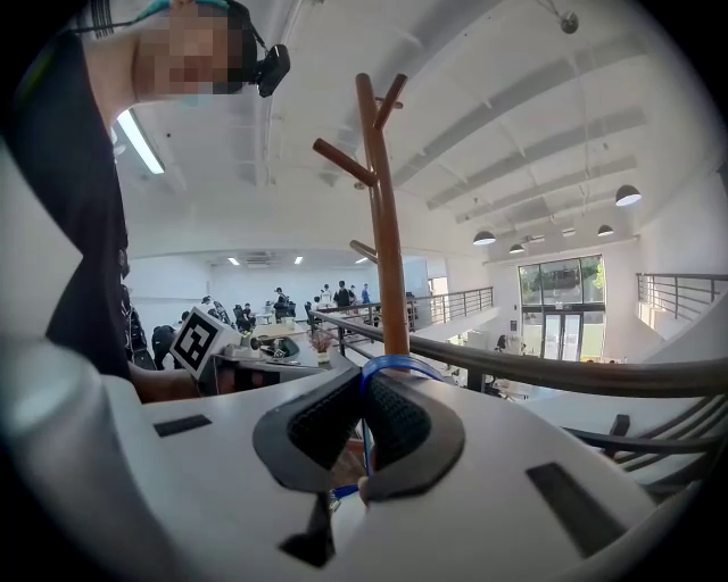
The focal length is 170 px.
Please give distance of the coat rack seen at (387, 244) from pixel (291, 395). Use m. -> 0.19 meters
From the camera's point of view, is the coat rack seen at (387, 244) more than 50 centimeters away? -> no
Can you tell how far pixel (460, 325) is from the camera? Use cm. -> 460 centimeters.
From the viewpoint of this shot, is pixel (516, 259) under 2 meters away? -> no
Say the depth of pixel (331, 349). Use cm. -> Approximately 153 centimeters.
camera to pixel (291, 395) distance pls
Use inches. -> I'd estimate 3 inches.
